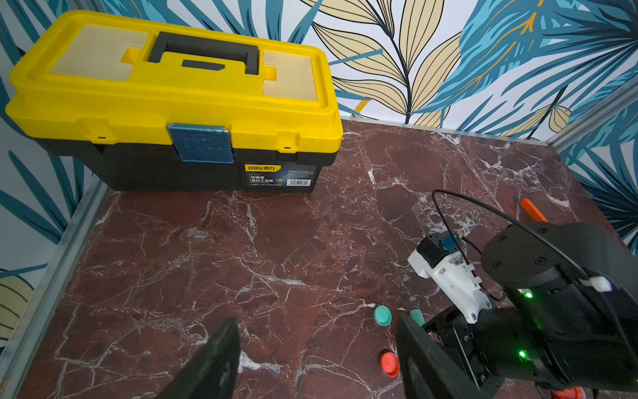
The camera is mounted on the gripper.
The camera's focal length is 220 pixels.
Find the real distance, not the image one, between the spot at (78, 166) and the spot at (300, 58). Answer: Roughly 413 millimetres.
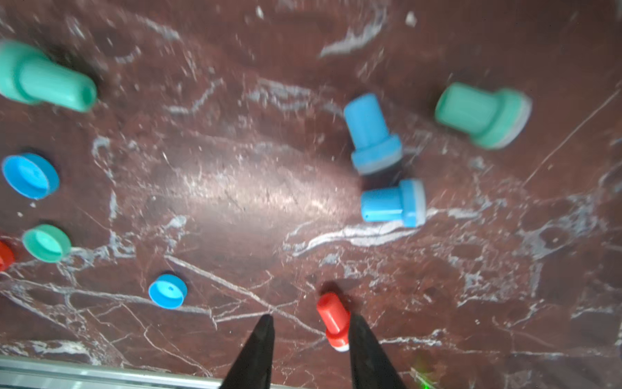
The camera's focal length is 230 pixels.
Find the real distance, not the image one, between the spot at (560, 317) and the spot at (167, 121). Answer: Roughly 322 millimetres.
